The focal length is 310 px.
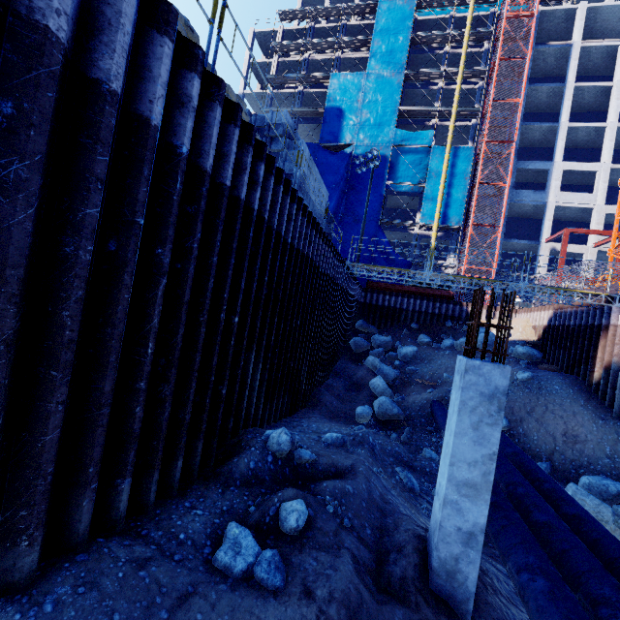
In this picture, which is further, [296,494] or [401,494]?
[401,494]

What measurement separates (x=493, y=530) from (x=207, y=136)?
8.08 meters

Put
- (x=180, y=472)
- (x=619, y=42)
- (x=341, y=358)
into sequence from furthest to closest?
(x=619, y=42) → (x=341, y=358) → (x=180, y=472)

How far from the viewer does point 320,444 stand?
7.44 metres

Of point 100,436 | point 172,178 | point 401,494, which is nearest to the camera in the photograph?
point 100,436

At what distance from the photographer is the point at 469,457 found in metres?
4.54

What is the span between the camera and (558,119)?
34156 millimetres

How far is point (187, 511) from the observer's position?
4316 mm

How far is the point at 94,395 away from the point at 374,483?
18.0ft

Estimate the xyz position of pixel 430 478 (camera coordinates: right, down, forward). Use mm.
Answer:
(3802, 5299, 9773)

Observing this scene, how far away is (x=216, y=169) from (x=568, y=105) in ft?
135

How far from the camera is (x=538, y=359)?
17.4 m

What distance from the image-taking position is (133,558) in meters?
3.31

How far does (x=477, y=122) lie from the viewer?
32.3 meters

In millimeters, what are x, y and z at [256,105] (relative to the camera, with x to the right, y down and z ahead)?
(-7246, -27615, 41781)

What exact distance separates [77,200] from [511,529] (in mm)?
7793

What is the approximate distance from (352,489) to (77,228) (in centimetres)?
580

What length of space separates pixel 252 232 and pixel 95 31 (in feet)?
10.8

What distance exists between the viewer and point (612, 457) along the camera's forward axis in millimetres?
12141

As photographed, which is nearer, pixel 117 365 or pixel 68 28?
pixel 68 28

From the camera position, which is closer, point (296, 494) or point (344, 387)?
point (296, 494)

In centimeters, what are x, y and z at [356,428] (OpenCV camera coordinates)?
(149, 384, 1003)

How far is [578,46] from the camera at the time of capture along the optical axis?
3039 centimetres
